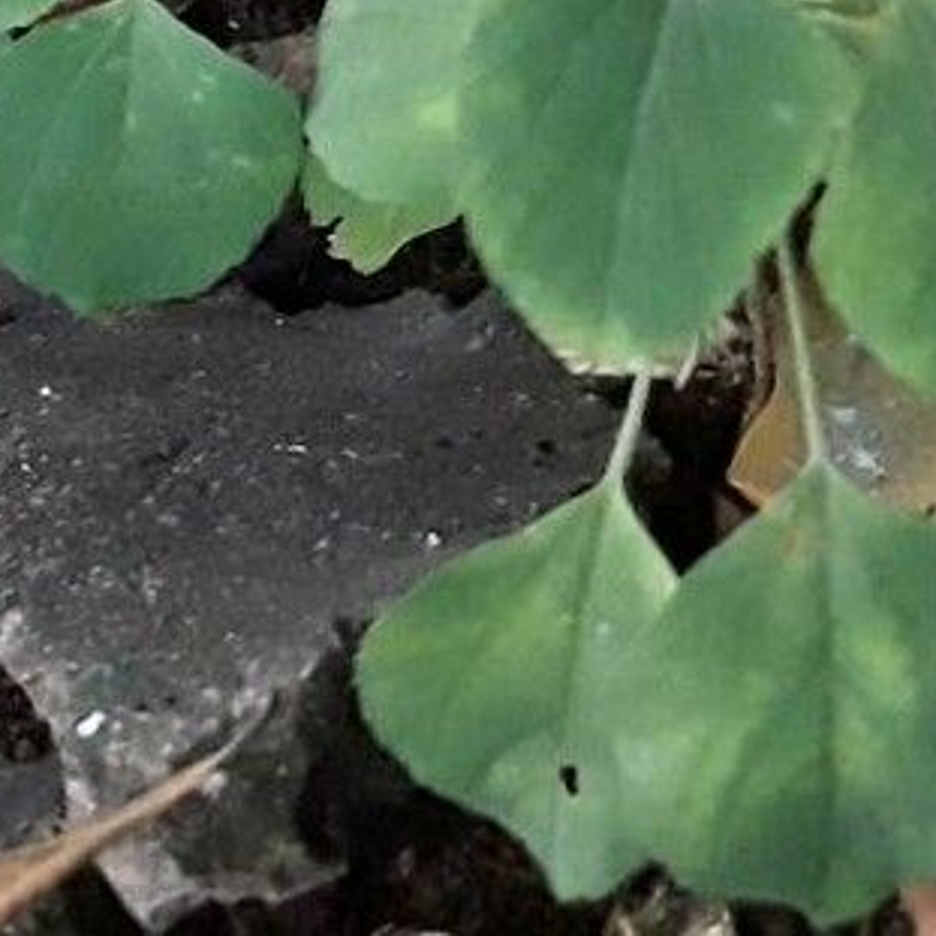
Please determine how far apart the plant stem @ [802, 359] and the spot at [109, 464] are. (in metres) Return JSON. -> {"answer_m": 0.112}
Based on this photo, what's the distance between the spot at [139, 398] and the spot at [555, 19] in metres? Return JSON. -> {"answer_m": 0.137}
I'd like the distance from the camera to the plant stem @ [802, 359]. (in metres) Return JSON. -> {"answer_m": 0.340}
Which sits further from the lens, the spot at [555, 19] or the spot at [109, 464]? Return JSON. -> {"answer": "spot at [109, 464]"}
Guess how far the spot at [148, 94] is from the lens. (in metres) Return JSON. -> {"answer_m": 0.395}
